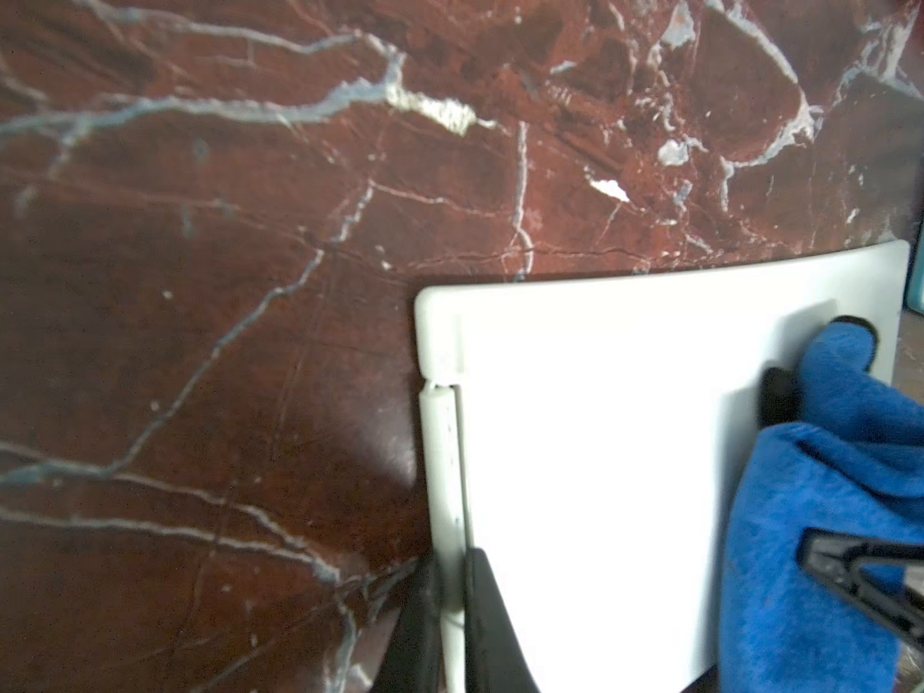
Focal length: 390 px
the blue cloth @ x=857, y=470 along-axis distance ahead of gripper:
33 millimetres
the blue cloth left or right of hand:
Right
